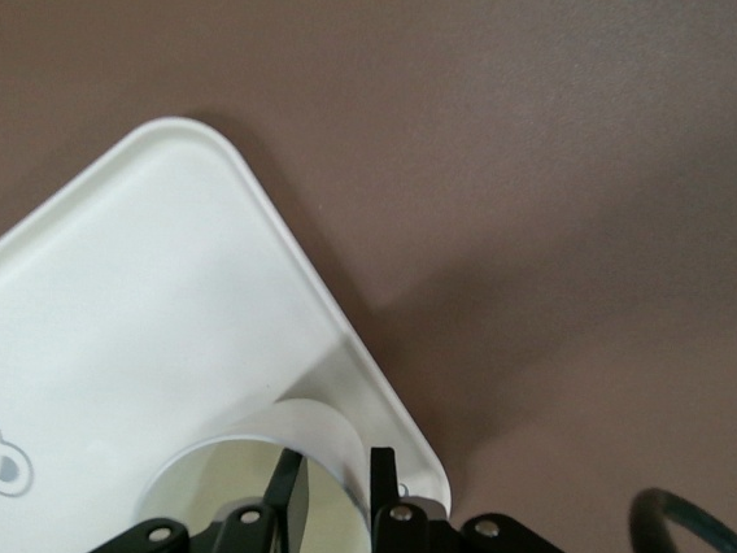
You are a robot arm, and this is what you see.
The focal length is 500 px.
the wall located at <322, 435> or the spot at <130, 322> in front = The wall located at <322, 435>
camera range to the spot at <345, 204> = 0.214 m
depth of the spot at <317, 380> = 0.224 m
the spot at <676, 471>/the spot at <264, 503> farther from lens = The spot at <676, 471>
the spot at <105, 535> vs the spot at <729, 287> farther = The spot at <105, 535>
